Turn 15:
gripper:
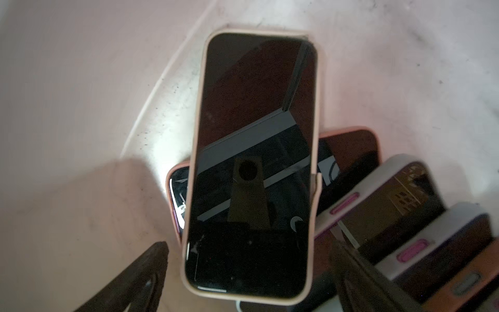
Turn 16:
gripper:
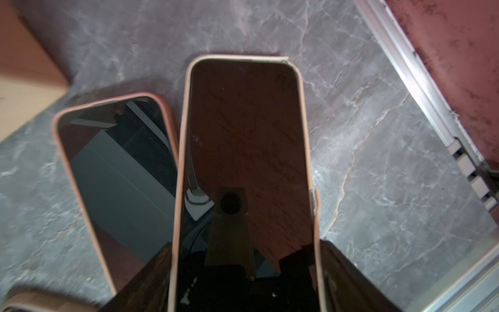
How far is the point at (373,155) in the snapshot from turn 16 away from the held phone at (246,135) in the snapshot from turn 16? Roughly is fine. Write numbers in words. one hundred twelve millimetres
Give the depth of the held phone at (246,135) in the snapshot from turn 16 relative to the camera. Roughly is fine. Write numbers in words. one hundred fourteen millimetres
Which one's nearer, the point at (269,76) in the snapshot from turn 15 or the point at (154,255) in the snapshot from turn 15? the point at (154,255) in the snapshot from turn 15
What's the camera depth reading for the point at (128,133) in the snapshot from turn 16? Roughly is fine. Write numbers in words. one hundred twenty-two millimetres
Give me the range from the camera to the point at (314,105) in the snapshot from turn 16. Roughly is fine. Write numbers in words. one hundred thirty-six millimetres
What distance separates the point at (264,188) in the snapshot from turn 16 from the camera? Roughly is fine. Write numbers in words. one hundred six millimetres
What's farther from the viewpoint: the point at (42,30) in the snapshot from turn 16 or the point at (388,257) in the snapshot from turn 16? the point at (388,257) in the snapshot from turn 16
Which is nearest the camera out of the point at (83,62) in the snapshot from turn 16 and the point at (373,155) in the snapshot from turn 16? the point at (83,62) in the snapshot from turn 16
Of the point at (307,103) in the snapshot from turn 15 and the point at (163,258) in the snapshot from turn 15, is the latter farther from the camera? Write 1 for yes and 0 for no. 0
